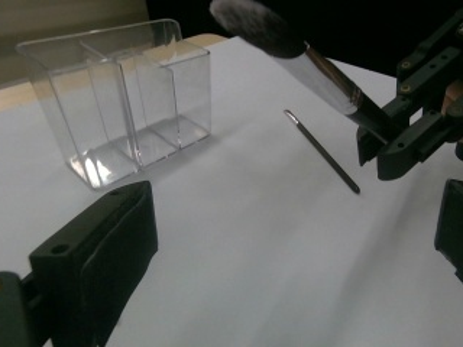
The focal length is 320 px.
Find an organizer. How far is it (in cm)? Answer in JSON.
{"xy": [119, 77], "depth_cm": 21.8}
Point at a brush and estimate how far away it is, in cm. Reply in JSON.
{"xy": [243, 16], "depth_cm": 7.8}
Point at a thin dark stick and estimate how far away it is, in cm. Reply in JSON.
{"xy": [334, 164], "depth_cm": 30.0}
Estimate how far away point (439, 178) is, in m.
0.300
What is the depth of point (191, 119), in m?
0.292
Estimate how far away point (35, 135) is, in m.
0.301
